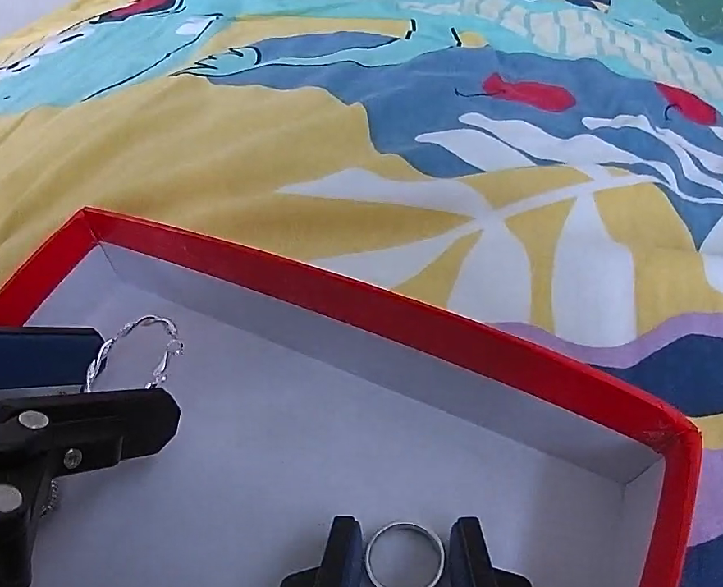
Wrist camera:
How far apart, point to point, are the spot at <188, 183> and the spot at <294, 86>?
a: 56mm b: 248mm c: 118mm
c
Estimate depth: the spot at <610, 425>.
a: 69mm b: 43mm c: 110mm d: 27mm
c
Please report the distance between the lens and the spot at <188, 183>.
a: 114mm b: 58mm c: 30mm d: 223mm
d
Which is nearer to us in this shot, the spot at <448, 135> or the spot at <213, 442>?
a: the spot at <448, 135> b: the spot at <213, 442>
b
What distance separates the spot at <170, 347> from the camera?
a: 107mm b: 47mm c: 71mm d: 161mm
d
